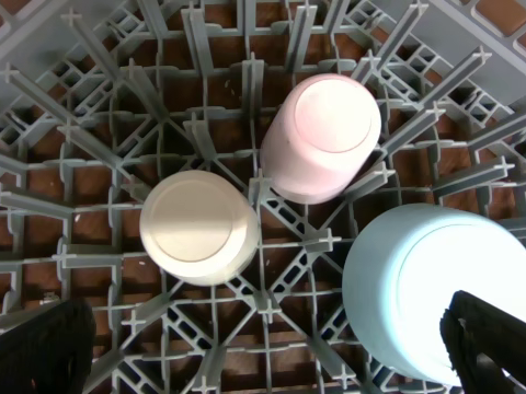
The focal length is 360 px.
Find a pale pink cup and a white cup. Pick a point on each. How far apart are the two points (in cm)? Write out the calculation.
Pale pink cup: pixel (321, 138), depth: about 20.1 cm
White cup: pixel (198, 226), depth: about 18.8 cm
Difference in the image plane: about 8.3 cm
Depth difference = 20.1 - 18.8 = 1.3 cm
Straight-line distance = sqrt(difference in the image plane^2 + depth difference^2) = sqrt(8.3^2 + 1.3^2) = 8.4 cm
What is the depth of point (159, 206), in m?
0.190
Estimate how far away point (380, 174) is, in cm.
22.2
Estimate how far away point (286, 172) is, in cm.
23.7
